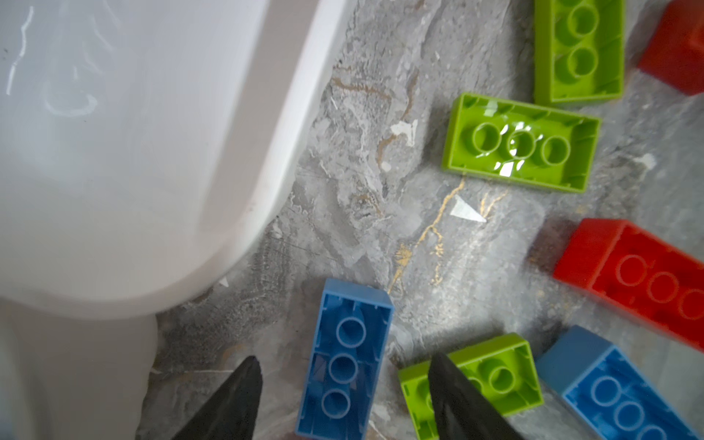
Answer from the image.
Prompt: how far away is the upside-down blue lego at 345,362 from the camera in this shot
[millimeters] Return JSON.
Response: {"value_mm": 115}

